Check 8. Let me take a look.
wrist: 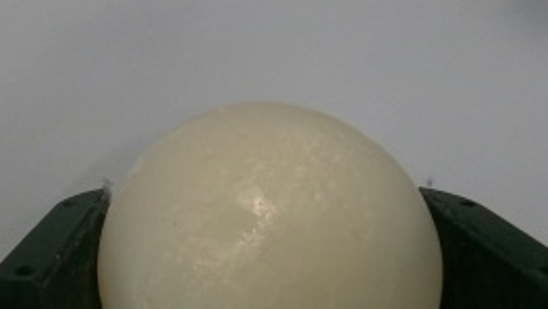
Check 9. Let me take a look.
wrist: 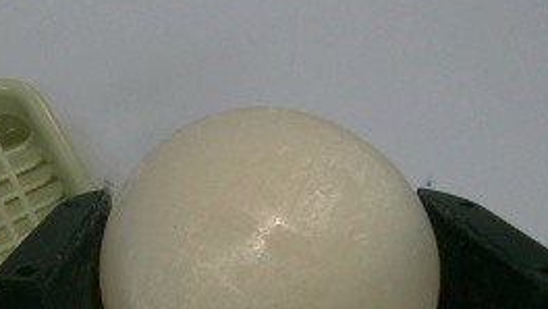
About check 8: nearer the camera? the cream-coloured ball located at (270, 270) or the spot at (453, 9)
the cream-coloured ball located at (270, 270)
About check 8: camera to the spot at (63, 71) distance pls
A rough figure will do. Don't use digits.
one hundred thirty-two millimetres
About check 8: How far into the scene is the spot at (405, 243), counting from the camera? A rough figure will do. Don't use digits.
seventy-eight millimetres
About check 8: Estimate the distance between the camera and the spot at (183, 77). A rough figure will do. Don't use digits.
one hundred thirty-seven millimetres
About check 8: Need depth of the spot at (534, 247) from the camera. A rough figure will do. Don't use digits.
seventy-eight millimetres
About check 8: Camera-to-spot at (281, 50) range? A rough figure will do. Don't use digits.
one hundred forty-eight millimetres
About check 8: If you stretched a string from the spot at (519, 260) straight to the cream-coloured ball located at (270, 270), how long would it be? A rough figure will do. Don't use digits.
thirty-nine millimetres
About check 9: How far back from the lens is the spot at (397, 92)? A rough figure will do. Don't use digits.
two hundred fifty-four millimetres
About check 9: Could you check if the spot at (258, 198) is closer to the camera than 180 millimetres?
yes
